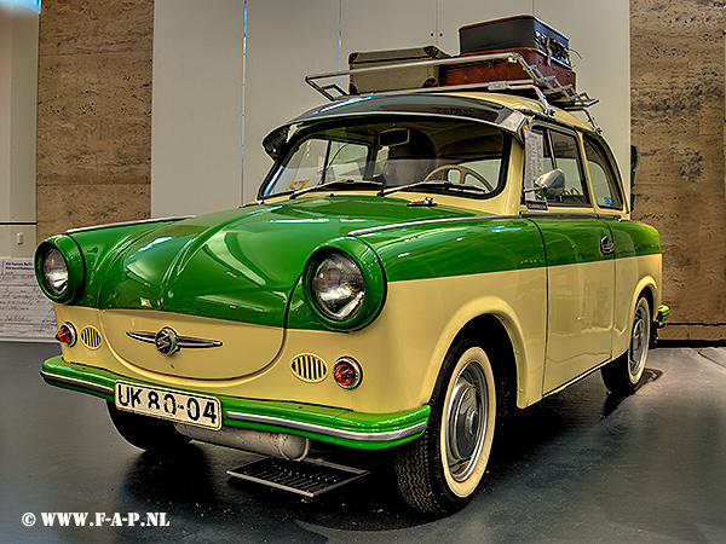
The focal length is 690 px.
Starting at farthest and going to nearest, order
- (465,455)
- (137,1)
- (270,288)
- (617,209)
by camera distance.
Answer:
(137,1)
(617,209)
(465,455)
(270,288)

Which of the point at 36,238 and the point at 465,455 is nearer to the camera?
the point at 465,455

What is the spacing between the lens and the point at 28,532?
2424 millimetres

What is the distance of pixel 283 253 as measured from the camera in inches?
92.6

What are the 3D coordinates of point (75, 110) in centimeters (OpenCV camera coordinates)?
(-332, -187, 796)

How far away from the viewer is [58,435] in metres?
3.61

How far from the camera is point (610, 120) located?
20.5 feet

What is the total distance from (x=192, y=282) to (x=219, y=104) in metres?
4.79

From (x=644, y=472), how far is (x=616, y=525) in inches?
26.6

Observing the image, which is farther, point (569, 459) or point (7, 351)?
point (7, 351)

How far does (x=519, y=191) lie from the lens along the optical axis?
3.10 metres

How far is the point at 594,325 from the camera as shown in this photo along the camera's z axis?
3.54 m

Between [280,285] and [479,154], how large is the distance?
1383mm

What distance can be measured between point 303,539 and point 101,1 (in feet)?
24.2

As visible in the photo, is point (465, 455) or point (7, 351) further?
point (7, 351)

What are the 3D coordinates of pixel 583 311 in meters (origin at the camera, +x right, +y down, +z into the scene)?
(1.08, 0.19, 3.38)

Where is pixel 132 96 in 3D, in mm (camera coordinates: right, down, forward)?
(-2628, -2007, 7863)

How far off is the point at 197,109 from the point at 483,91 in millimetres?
3738

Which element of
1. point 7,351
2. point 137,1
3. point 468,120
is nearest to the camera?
point 468,120

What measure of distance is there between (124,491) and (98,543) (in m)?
0.48

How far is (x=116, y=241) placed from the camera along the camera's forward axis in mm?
2834

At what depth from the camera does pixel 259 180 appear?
678 centimetres

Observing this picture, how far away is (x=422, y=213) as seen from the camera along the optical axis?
2791mm
